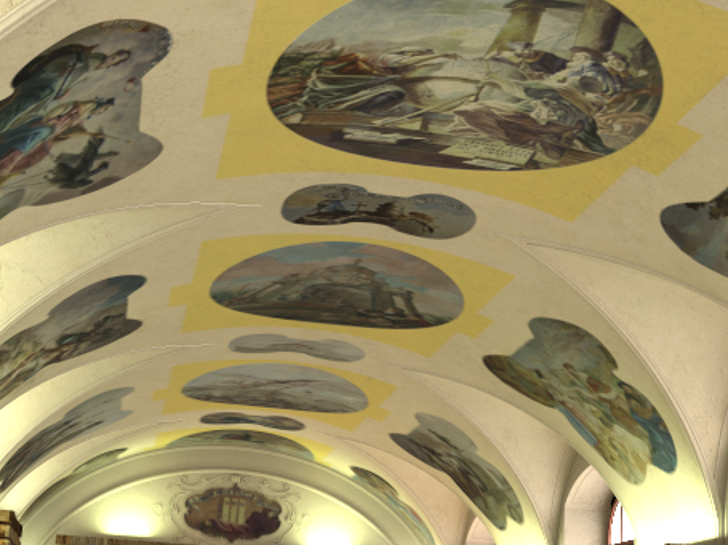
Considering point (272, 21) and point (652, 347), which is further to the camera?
point (652, 347)

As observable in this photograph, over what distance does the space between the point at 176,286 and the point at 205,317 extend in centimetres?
234

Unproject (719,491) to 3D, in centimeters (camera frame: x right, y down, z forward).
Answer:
(507, 313, 1993)

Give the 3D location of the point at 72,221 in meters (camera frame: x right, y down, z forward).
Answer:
(-3.47, -0.60, 17.16)

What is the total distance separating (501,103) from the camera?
14324 millimetres

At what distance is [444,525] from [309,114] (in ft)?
70.9

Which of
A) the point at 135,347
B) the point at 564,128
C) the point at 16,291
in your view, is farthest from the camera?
the point at 135,347

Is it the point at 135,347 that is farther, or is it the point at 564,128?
the point at 135,347

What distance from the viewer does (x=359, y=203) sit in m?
17.6

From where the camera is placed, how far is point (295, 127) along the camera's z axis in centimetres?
1500

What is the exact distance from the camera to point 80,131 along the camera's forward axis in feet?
44.0

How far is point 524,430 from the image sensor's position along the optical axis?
26568 millimetres

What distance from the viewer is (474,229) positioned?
18.0 metres

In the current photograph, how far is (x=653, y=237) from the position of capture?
1630 centimetres

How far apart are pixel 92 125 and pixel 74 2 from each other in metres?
2.65

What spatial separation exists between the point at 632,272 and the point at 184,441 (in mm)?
19836

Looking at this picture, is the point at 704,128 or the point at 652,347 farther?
the point at 652,347

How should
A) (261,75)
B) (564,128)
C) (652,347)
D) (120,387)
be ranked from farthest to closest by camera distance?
(120,387) > (652,347) > (564,128) > (261,75)

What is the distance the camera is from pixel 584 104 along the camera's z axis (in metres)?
14.0

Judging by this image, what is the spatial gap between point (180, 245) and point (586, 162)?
5.82 meters

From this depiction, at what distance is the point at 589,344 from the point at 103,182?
804cm

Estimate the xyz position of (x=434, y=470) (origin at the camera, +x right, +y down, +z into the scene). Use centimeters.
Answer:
(156, 438, 3112)

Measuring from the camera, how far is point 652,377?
1959 centimetres
